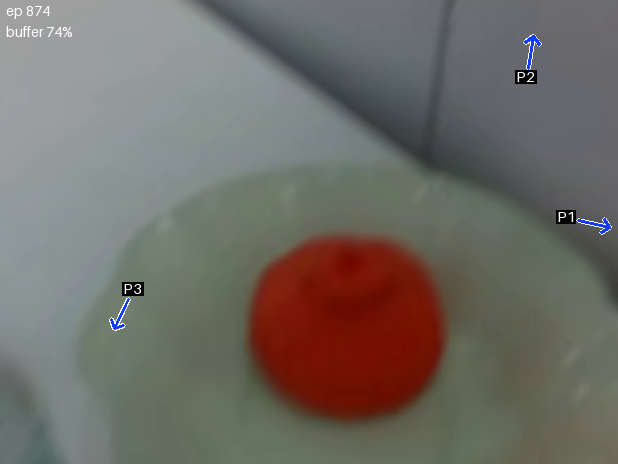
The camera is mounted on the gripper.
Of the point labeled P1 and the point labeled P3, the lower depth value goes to the point labeled P3.
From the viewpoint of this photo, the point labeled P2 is 0.486 m away.
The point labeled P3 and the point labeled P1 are 0.247 m apart.
